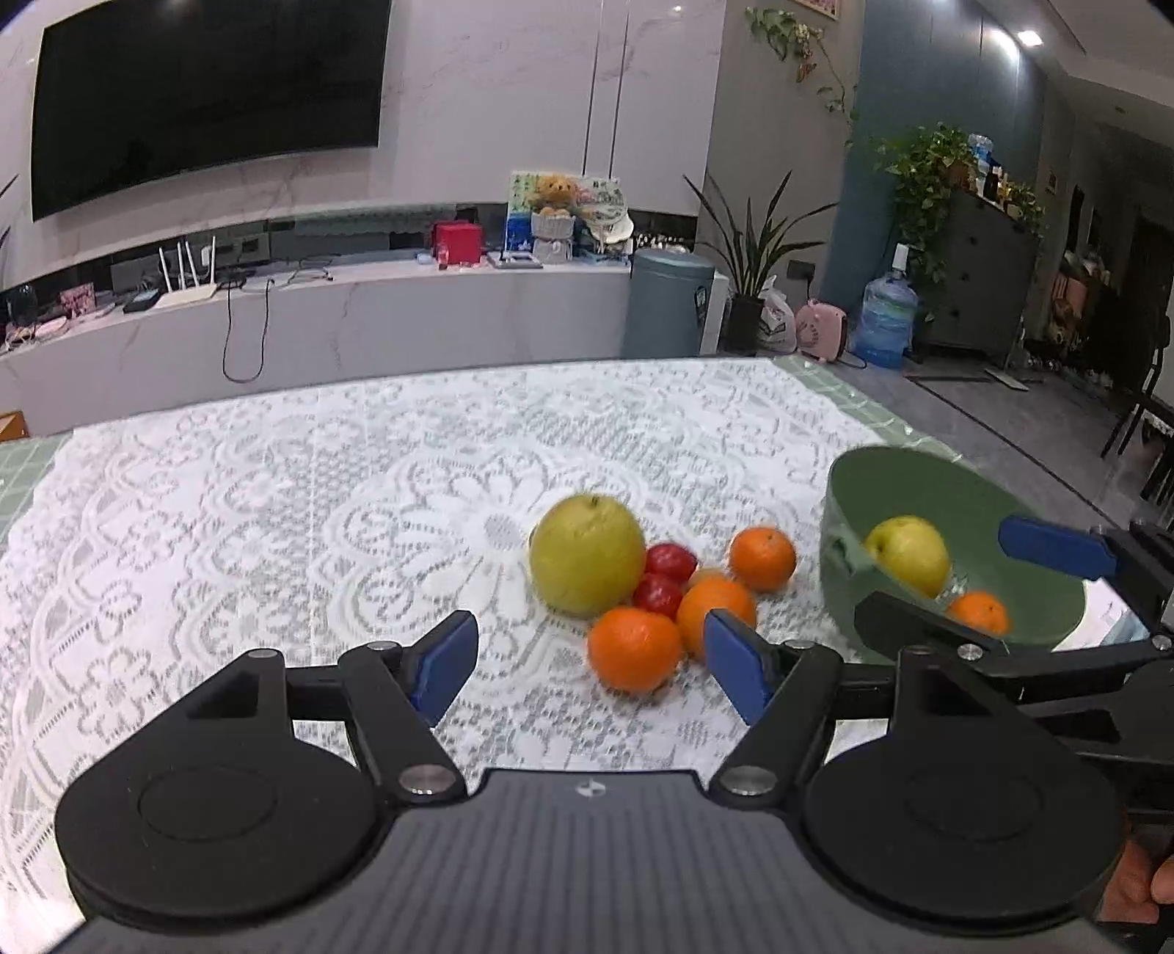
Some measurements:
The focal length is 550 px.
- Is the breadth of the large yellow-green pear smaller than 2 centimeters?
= no
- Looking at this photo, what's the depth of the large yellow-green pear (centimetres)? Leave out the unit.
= 27.1
